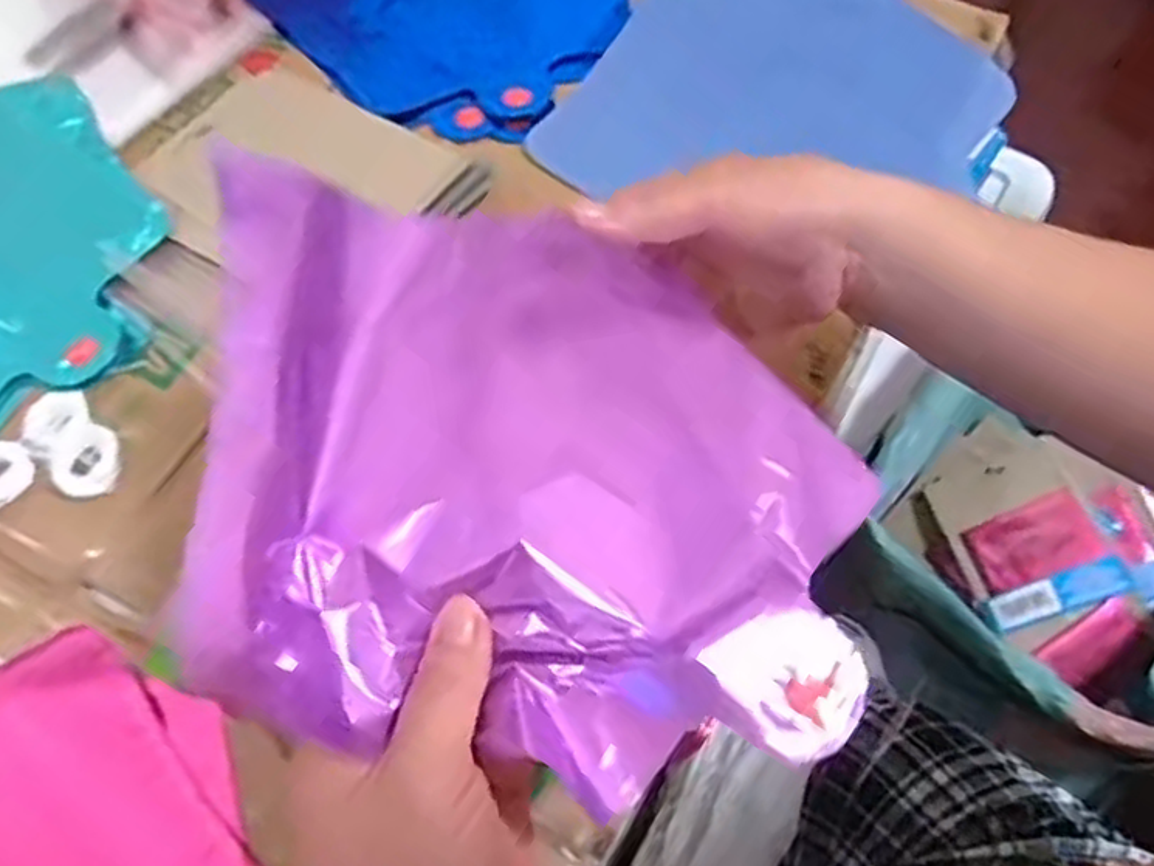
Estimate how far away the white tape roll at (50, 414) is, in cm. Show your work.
Opposite edges: (20, 436), (85, 397)
Real size ≈ 3.4 cm
Size in the image = √((85 - 20)² + (436 - 397)²) = 76 px
Focal length ≈ 950 px
Distance from the camera = focal length × real size / size in the image = 950 × 3.4 / 76 = 42.5 cm
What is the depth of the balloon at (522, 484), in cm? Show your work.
Opposite edges: (200, 484), (876, 484)
Real size ≈ 20.8 cm
Size in the image = 876 - 200 = 676 px
Distance from the camera = focal length × real size / size in the image = 950 × 20.8 / 676 = 29.2 cm
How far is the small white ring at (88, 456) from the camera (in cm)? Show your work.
Opposite edges: (86, 423), (85, 499)
Real size ≈ 3.3 cm
Size in the image = √((86 - 85)² + (499 - 423)²) = 76 px
Distance from the camera = focal length × real size / size in the image = 950 × 3.3 / 76 = 41.2 cm
